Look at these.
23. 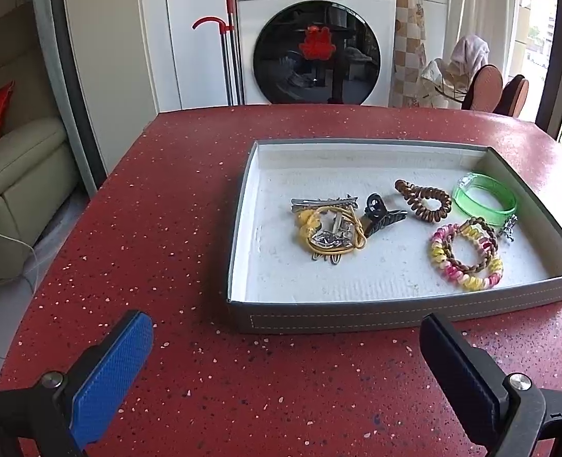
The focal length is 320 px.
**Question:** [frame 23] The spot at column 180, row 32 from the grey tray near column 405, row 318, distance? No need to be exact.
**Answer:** about 1231 millimeters

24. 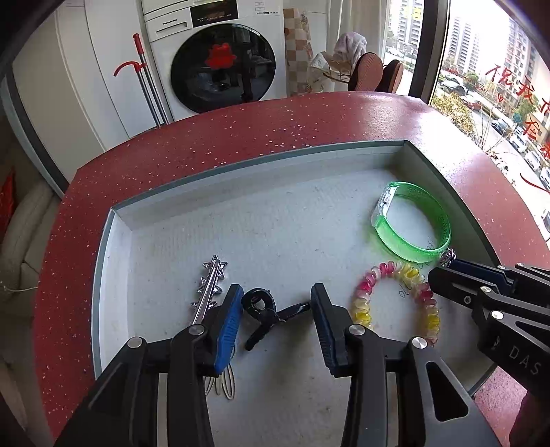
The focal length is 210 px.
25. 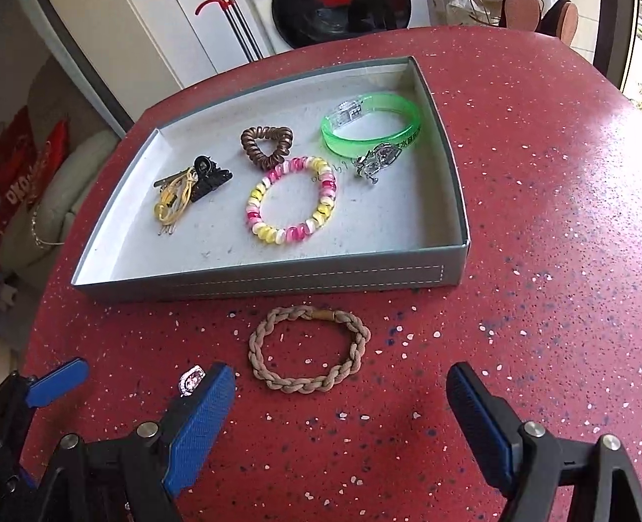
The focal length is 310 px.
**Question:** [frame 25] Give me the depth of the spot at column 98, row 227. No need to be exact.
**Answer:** about 230 millimeters

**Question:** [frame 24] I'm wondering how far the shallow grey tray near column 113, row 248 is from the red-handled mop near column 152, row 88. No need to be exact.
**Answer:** about 764 millimeters

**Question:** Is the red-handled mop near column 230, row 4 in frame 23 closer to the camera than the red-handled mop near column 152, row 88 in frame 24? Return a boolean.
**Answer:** false

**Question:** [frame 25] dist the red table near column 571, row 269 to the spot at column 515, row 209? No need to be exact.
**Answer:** about 51 millimeters

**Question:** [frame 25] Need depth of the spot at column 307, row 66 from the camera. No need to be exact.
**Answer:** about 340 millimeters

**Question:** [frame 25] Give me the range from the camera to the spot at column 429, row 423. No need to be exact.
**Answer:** about 115 millimeters

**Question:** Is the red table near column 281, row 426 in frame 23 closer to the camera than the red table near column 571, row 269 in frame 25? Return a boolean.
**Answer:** false

